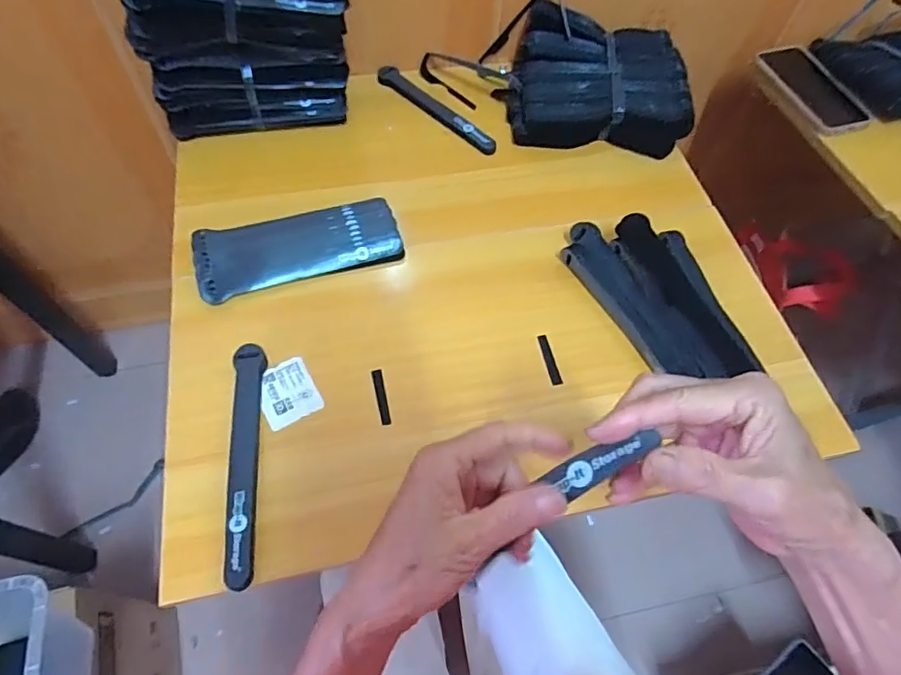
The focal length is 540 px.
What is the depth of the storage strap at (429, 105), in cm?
68.2
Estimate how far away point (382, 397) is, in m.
0.48
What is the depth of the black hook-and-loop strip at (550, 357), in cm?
51.5
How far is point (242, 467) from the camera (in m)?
0.43
